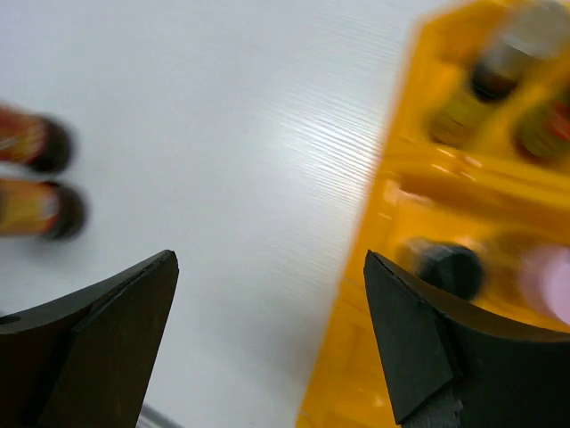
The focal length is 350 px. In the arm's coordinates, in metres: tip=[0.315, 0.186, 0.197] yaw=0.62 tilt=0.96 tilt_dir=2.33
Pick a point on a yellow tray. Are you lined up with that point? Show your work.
Yellow tray: at (436, 192)
Spot straight below the gripper: (318, 248)
Error right in the picture ≈ 0.103 m
Error up in the picture ≈ 0.049 m
Picture right, in the arm's axes = (cos(yaw), sin(yaw)) = (cos(0.62), sin(0.62)) = (0.814, 0.581)
Picture up, in the arm's axes = (-sin(yaw), cos(yaw)) = (-0.581, 0.814)
Move = error right × picture right + error up × picture up = 0.103 × (0.814, 0.581) + 0.049 × (-0.581, 0.814) = (0.055, 0.100) m
New position = tip + move = (0.315, 0.186) + (0.055, 0.100) = (0.370, 0.286) m
Distance to move = √(0.055² + 0.100²) = 0.114 m
Lined up (within 0.02 m)? 0.114 ≥ 0.02, so no
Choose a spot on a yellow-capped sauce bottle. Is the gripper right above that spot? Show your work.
Yellow-capped sauce bottle: at (46, 209)
Spot straight below the gripper: (318, 248)
Error right in the picture ≈ -0.259 m
Error up in the picture ≈ 0.035 m
Picture right, in the arm's axes = (cos(yaw), sin(yaw)) = (cos(0.62), sin(0.62)) = (0.814, 0.581)
Picture up, in the arm's axes = (-sin(yaw), cos(yaw)) = (-0.581, 0.814)
Move = error right × picture right + error up × picture up = -0.259 × (0.814, 0.581) + 0.035 × (-0.581, 0.814) = (-0.231, -0.122) m
New position = tip + move = (0.315, 0.186) + (-0.231, -0.122) = (0.084, 0.064) m
Distance to move = √((-0.231)² + (-0.122)²) = 0.261 m
Lined up (within 0.02 m)? 0.261 ≥ 0.02, so no
